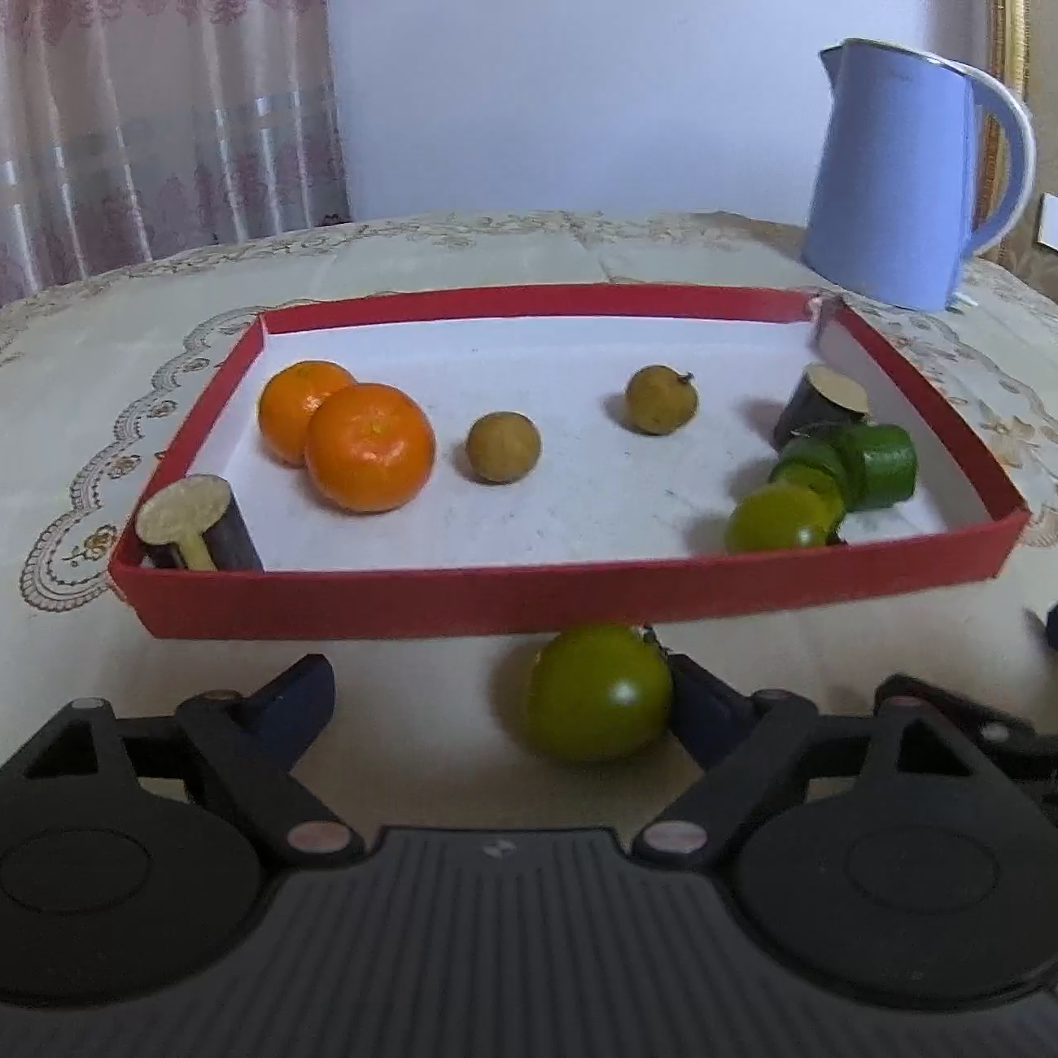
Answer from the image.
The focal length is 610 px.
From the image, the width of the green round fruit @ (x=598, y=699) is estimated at 3 cm.
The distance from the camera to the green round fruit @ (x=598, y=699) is 13 cm.
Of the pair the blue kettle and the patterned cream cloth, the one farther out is the blue kettle.
